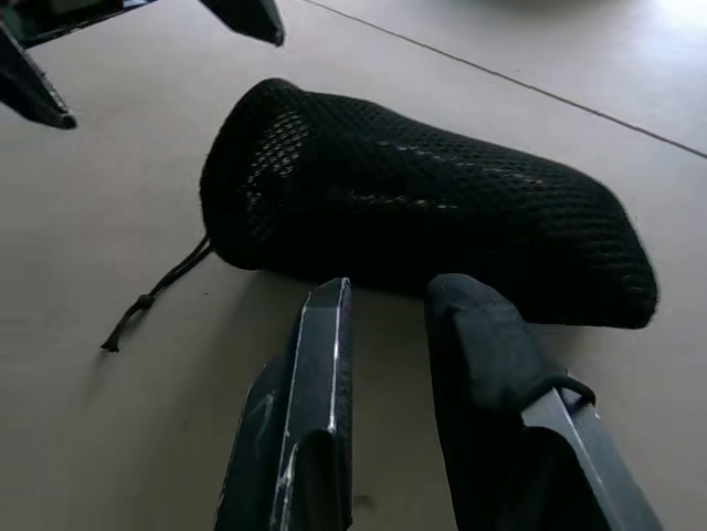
Q1. Which one is more distant from the lens: the spot at pixel (649,312) or the spot at pixel (291,388)?
a) the spot at pixel (649,312)
b) the spot at pixel (291,388)
A1. a

Q2. Find out if the spot at pixel (624,219) is farther than 7 cm from the camera
a) Yes
b) No
A2. a

Q3. Can you tell me whether the spot at pixel (101,377) or the spot at pixel (547,232) is closer to the camera?
a) the spot at pixel (547,232)
b) the spot at pixel (101,377)
A3. a

Q4. Quick check: how far is the spot at pixel (649,312) from the spot at pixel (547,232)?
a) 3.9 cm
b) 6.5 cm
c) 2.4 cm
A4. a

Q5. Tell me how far into the scene the spot at pixel (180,330) sits, measured from the camera.
a) 50.9 cm
b) 30.2 cm
c) 17.9 cm
A5. c

Q6. What's the depth to the spot at pixel (282,123)?
a) 24.0 cm
b) 16.5 cm
A6. b

